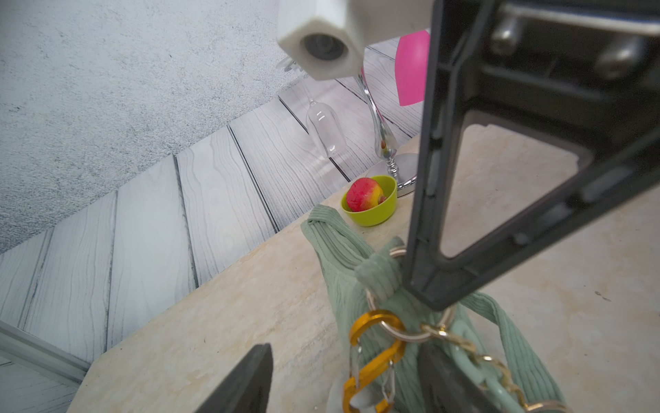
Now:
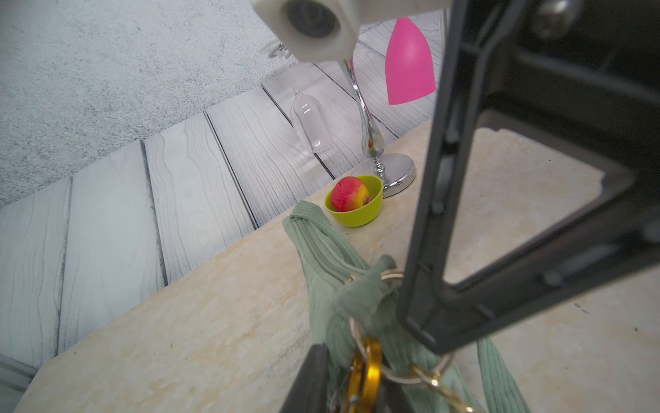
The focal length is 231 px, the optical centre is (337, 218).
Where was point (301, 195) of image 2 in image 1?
[319, 198]
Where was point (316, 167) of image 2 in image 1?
[331, 171]
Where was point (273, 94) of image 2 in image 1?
[289, 104]
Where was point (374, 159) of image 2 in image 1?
[388, 160]
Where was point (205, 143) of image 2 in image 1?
[228, 154]
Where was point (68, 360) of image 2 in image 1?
[116, 354]
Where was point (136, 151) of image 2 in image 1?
[170, 165]
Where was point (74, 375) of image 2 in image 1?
[122, 367]
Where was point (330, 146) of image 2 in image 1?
[344, 150]
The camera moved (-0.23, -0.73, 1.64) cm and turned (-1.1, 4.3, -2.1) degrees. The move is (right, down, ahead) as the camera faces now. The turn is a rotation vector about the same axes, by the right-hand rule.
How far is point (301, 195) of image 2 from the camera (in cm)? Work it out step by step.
Match in image 1: (319, 198)
Lens distortion: small
Without the rotation = (319, 198) rotated by (1.1, -4.3, 2.1) degrees = (302, 192)
Parallax in y = 192 - 195 = -3 px, too small to triangulate
Estimated depth: about 58.4 cm
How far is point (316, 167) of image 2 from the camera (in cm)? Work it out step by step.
Match in image 1: (331, 171)
Lens distortion: small
Without the rotation = (331, 171) rotated by (1.1, -4.3, 2.1) degrees = (315, 166)
Parallax in x = 315 - 316 = -1 px, too small to triangulate
Estimated depth: about 58.9 cm
